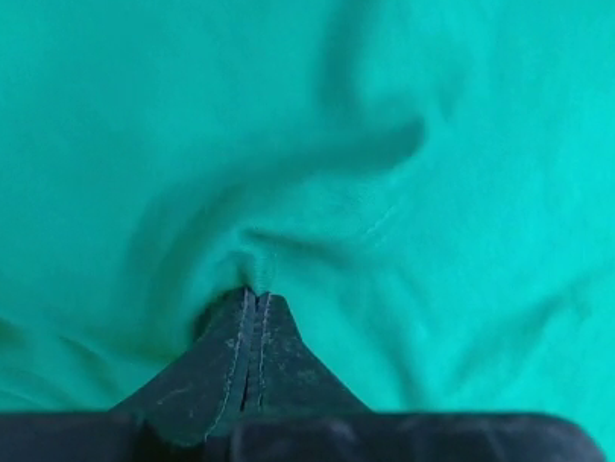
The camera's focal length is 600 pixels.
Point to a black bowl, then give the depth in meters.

Not visible

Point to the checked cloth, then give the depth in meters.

No checked cloth in view

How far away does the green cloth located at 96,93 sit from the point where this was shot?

About 0.140 m

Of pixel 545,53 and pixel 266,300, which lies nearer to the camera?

Pixel 266,300

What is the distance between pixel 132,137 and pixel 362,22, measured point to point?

About 0.067 m

